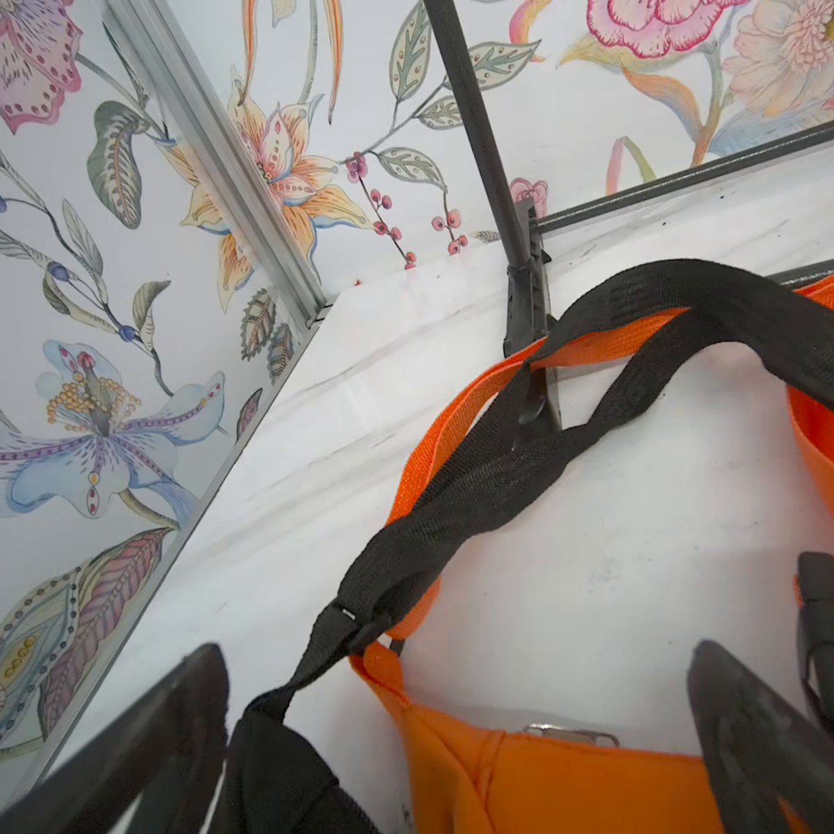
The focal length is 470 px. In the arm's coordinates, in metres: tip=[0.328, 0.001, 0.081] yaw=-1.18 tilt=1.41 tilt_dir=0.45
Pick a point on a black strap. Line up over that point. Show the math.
Black strap: at (739, 319)
Spot straight below the gripper: (522, 763)
Offset right in the image ≈ 0.110 m
Offset up in the image ≈ 0.126 m
Image right, in the arm's axes = (cos(yaw), sin(yaw)) = (cos(-1.18), sin(-1.18)) = (0.381, -0.925)
Image up, in the arm's axes = (-sin(yaw), cos(yaw)) = (0.925, 0.381)
Move = offset right × image right + offset up × image up = 0.110 × (0.381, -0.925) + 0.126 × (0.925, 0.381) = (0.158, -0.054) m
Target = tip + move = (0.328, 0.001) + (0.158, -0.054) = (0.486, -0.053) m
Distance to move = √(0.158² + (-0.054)²) = 0.167 m
Already lined up (within 0.02 m)? 0.167 ≥ 0.02, so no
